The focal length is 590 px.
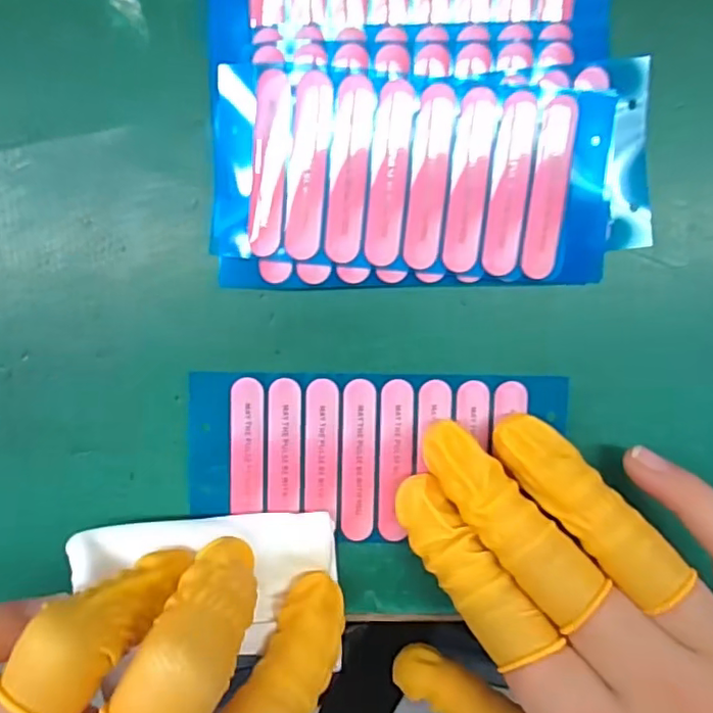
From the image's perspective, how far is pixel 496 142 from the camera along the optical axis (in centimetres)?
17.3

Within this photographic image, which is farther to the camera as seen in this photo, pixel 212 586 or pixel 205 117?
pixel 205 117

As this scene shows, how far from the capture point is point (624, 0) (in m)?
0.178

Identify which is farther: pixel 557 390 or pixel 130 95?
pixel 557 390

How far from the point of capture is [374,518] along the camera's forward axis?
18.9 centimetres

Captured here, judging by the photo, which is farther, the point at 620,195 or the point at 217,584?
the point at 620,195

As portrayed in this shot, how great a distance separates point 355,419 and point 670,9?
0.152 m

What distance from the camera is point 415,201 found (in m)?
0.174

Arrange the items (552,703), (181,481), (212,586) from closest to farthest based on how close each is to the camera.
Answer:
(212,586), (552,703), (181,481)

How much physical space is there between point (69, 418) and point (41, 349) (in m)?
0.023

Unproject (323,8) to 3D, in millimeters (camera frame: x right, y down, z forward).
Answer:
(-10, -99, 166)

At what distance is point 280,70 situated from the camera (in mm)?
165

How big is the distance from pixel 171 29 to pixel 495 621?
19.7 cm

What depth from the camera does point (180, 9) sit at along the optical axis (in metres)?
0.170

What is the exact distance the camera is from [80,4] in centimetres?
16.8

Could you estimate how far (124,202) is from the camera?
174mm

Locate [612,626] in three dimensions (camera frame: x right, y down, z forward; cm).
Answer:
(6.7, 7.2, 16.4)

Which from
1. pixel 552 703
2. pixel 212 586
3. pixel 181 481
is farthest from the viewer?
pixel 181 481

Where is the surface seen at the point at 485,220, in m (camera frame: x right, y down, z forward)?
(0.037, -0.040, 0.177)

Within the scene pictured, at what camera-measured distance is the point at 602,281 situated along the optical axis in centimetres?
19.0

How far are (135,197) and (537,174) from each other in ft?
0.394

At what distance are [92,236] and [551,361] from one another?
0.148 metres

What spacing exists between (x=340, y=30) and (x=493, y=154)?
0.056 metres
